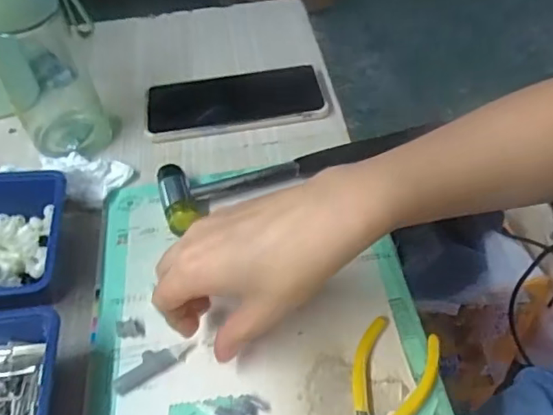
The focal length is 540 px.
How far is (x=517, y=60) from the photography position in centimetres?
179.0

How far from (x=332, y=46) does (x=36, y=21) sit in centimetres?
144.1

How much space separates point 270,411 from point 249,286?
3.44 inches

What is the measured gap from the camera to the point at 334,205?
0.893 ft

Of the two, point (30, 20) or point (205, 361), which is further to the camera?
point (30, 20)

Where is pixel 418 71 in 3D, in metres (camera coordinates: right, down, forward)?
(0.468, -0.451, 1.767)

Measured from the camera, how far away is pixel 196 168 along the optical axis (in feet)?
1.538

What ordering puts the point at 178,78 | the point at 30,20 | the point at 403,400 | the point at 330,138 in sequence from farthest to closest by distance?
the point at 178,78 → the point at 330,138 → the point at 30,20 → the point at 403,400

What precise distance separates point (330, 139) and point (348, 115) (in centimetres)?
112.3

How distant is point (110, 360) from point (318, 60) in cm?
34.2

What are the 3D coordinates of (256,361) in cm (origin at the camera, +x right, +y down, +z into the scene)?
(-1.2, 9.5, 33.6)

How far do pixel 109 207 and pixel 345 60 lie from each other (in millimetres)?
1417

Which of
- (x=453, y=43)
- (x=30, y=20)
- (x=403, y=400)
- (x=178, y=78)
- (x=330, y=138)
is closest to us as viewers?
(x=403, y=400)

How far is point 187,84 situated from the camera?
52.6 cm

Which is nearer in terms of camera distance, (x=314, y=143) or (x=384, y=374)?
(x=384, y=374)

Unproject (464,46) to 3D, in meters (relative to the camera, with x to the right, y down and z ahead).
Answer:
(0.629, -0.539, 1.780)

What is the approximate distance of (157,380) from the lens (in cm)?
33.2

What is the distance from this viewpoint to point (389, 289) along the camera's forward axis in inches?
14.18

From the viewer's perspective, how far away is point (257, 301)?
280mm

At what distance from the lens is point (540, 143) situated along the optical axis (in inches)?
11.71

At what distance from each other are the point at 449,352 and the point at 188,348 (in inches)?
20.32

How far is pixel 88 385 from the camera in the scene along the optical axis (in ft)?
1.093

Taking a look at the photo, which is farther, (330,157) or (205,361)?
(330,157)
